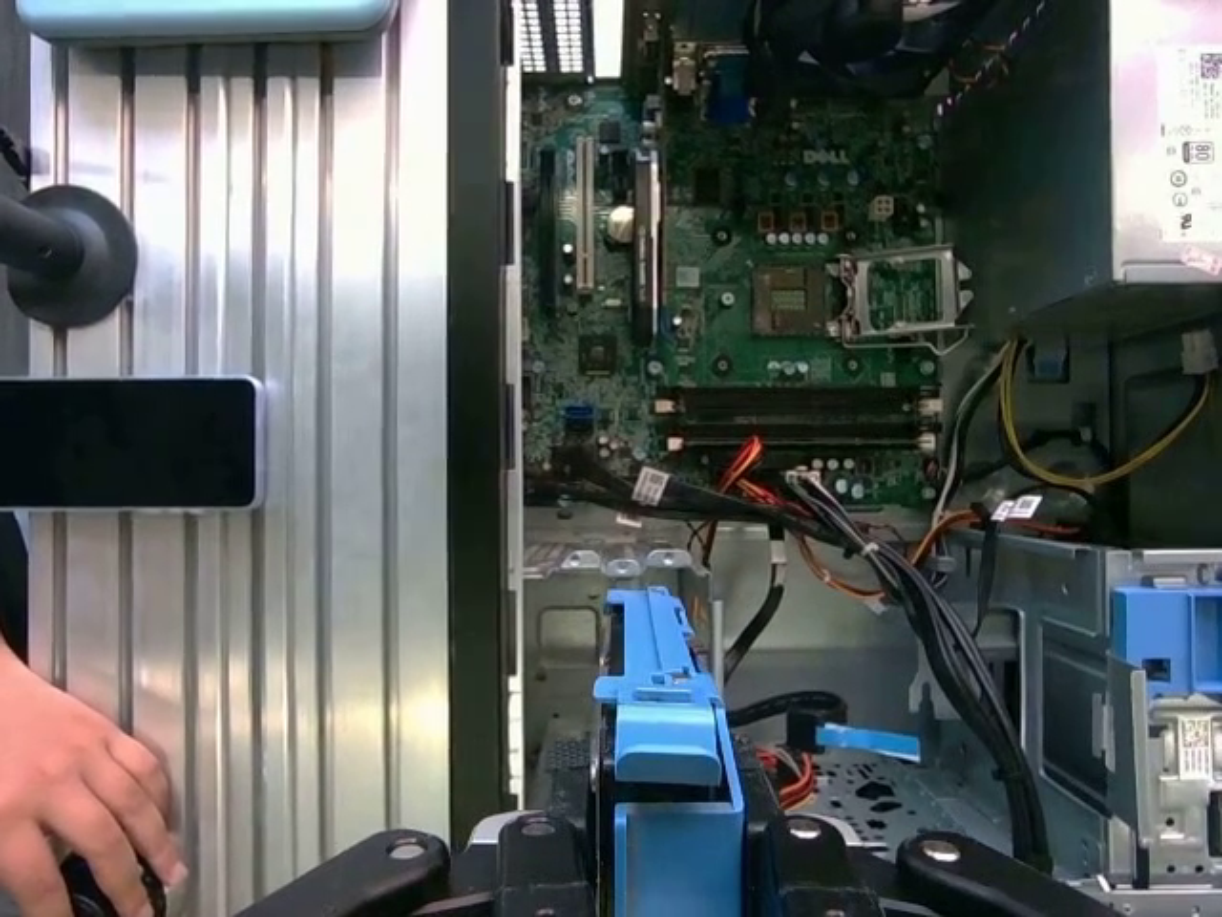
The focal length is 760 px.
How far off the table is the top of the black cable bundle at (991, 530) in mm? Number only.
89
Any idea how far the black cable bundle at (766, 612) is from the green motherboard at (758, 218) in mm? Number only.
221
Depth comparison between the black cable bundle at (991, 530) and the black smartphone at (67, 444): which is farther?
black smartphone
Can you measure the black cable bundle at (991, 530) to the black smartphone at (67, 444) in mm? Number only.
510
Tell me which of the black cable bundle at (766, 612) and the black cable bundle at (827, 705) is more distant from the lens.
black cable bundle at (766, 612)
